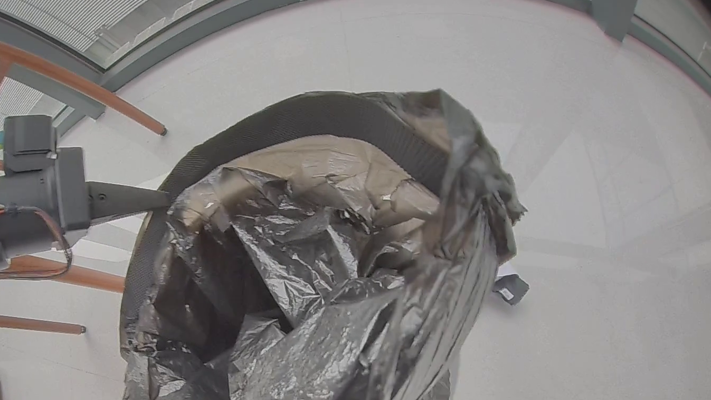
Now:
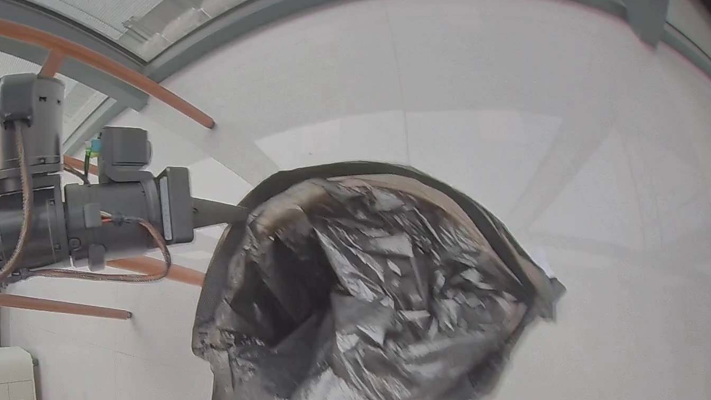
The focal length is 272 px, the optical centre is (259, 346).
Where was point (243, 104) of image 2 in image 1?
[195, 109]
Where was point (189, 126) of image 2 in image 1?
[142, 133]
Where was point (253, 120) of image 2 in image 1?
[204, 125]
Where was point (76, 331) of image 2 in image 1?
[34, 347]
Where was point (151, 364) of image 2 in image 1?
[106, 380]
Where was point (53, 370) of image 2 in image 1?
[14, 388]
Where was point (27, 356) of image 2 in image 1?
out of view
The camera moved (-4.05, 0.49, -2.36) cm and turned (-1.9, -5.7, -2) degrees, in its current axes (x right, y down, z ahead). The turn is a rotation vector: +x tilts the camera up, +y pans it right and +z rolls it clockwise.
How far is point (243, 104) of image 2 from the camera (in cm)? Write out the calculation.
Same point in image 1: (195, 109)
Lens distortion: too large to triangulate
Depth by eye: about 50.8 cm
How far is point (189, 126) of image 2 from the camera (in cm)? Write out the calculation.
Same point in image 1: (142, 133)
Lens distortion: too large to triangulate
Depth by eye: about 60.4 cm
